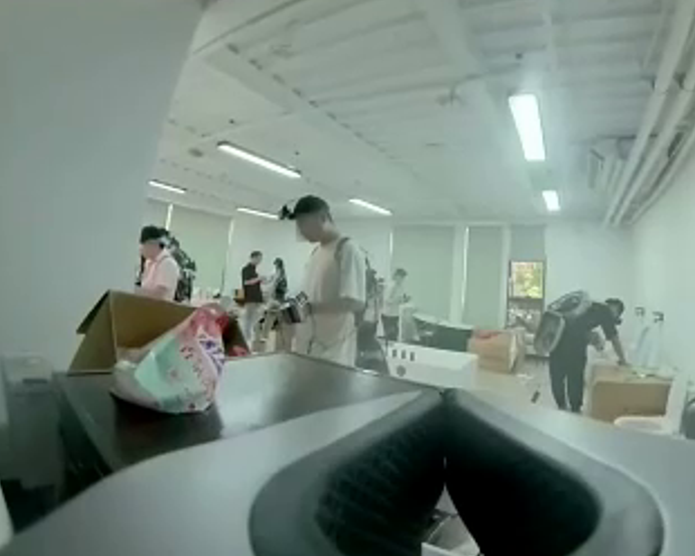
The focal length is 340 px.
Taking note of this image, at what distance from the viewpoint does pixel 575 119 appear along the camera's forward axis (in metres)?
2.463

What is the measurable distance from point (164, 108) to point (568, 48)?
246.8 centimetres

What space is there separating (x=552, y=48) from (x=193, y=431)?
2.213 metres

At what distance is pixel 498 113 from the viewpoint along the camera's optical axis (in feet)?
7.583

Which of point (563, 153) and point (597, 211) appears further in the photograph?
point (597, 211)

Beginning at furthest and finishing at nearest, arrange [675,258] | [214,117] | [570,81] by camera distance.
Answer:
[214,117]
[675,258]
[570,81]

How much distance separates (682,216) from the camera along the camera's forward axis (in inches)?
87.69

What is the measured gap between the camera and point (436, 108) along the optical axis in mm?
2847

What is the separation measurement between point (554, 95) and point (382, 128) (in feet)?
6.194

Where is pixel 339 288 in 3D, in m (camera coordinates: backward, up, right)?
(-1.954, -0.058, -0.046)

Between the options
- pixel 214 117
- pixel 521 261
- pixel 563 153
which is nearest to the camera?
pixel 563 153

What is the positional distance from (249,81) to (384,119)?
4.557ft

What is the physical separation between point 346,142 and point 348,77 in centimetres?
123.6

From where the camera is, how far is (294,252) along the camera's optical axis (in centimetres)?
523.9

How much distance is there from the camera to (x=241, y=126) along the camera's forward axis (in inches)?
146.13

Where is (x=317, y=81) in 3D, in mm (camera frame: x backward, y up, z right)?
(-2711, 1679, -331)

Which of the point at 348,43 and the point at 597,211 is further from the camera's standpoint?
the point at 597,211

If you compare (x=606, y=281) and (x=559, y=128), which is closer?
(x=559, y=128)

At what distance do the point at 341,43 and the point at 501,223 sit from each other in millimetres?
3792

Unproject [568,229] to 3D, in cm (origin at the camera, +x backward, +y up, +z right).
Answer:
(-433.4, 66.2, 327.6)

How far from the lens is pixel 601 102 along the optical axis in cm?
207.4

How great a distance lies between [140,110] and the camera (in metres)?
1.493

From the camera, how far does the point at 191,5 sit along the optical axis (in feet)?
4.921
